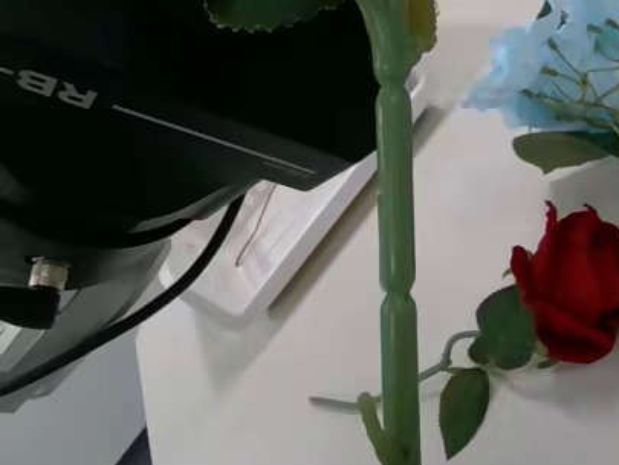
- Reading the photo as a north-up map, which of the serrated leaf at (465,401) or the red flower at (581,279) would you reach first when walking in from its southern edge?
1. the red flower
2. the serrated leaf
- 2
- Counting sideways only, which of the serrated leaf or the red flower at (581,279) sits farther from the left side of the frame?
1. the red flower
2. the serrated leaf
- 1
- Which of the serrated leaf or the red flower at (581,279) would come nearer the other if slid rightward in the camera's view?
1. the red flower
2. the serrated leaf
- 2
